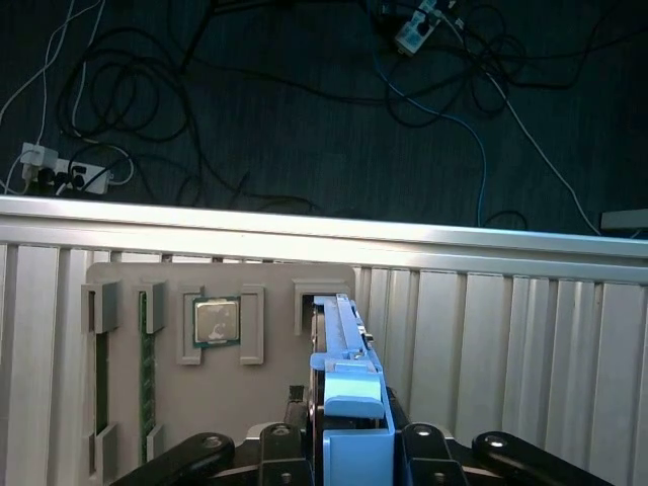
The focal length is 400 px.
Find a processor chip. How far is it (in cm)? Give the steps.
Location: (215, 313)
Edge pixels: (216, 298), (216, 344)
Span in pixels = 344 − 298 = 46 px
Physical span ≈ 3.6 cm
Distance = focal length × physical span / span in pixels = 400 × 3.6 / 46 = 31.3 cm
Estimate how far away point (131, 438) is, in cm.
30.8
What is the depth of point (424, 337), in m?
0.329
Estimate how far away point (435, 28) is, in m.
1.146
